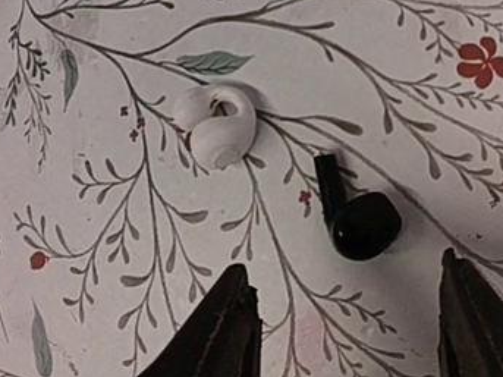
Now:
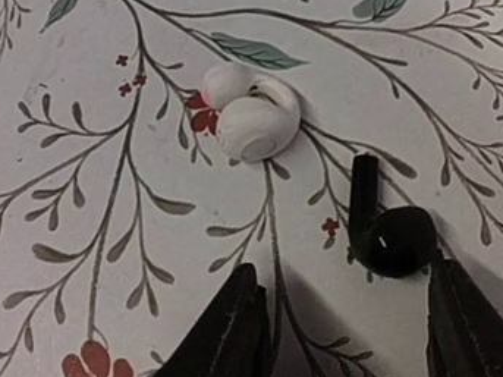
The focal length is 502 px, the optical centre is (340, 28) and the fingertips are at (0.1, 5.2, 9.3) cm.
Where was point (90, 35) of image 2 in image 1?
[96, 99]
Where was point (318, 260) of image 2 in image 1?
[303, 227]
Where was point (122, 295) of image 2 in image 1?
[184, 294]
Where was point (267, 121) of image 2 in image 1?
[222, 136]
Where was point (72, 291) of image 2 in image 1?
[154, 302]
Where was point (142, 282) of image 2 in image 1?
[193, 280]
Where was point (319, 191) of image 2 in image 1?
[289, 170]
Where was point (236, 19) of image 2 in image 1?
[190, 38]
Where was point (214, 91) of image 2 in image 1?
[183, 121]
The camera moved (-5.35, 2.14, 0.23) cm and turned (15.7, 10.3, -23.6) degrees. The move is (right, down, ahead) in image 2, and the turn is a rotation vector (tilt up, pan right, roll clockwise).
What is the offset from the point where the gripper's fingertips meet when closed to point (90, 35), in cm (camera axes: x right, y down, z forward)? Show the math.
Match in image 1: (96, 99)
Lens distortion: noticeable, but triangulation still works here
Without the rotation = (96, 99) rotated by (-15.7, -10.3, 23.6) degrees = (-84, 115)
Parallax in x = -84 - 90 = -174 px
Pixels from centre = -84 - 340 = -424 px
Depth = (focal length * move right - pixels from centre * move ahead) / parallax = (502 * (-5.35) - (-424) * 0.23) / (-174) = (-2685.7 - (-97.52)) / (-174) = -2588.18 / (-174) = 14.9 cm
Right of the camera ≈ -8.1 cm
Down from the camera ≈ 0.2 cm
Offset = (right, down, depth) - fingertips = (-8.1, 0.2, 14.9) - (0.1, 5.2, 9.3) = (-8.2, -5.0, 5.6) cm
Is that point where the fingertips would close? no
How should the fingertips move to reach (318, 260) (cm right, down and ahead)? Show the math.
Match in image 1: (303, 227)
Lens distortion: noticeable, but triangulation still works here
Without the rotation = (303, 227) rotated by (-15.7, -10.3, 23.6) degrees = (71, 360)
Parallax in x = 71 - 318 = -247 px
Pixels from centre = 71 - 340 = -269 px
Depth = (focal length * move right - pixels from centre * move ahead) / parallax = (502 * (-5.35) - (-269) * 0.23) / (-247) = (-2685.7 - (-61.87)) / (-247) = -2623.83 / (-247) = 10.6 cm
Right of the camera ≈ -0.5 cm
Down from the camera ≈ 5.3 cm
Offset = (right, down, depth) - fingertips = (-0.5, 5.3, 10.6) - (0.1, 5.2, 9.3) = (-0.6, 0.1, 1.3) cm
Is that point where the fingertips would close? maybe
